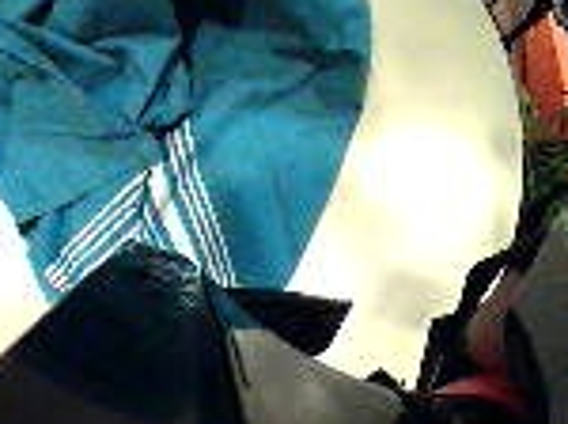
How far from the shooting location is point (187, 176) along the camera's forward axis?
0.761 ft

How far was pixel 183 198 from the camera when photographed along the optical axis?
0.24m

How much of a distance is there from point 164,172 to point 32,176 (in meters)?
0.12

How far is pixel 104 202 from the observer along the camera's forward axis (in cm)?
20.8

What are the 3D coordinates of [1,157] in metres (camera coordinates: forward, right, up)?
(0.171, -0.225, 0.062)

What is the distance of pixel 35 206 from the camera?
19.2 centimetres

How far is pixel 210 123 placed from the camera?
0.749ft

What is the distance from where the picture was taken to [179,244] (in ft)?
0.81

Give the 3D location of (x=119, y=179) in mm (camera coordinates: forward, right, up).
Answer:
(207, -124, 30)

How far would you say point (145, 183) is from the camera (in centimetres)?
21.8

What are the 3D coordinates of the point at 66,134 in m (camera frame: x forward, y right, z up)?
(0.183, -0.156, 0.069)

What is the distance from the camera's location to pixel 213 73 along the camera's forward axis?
0.22m

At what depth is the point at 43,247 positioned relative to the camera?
0.665 feet
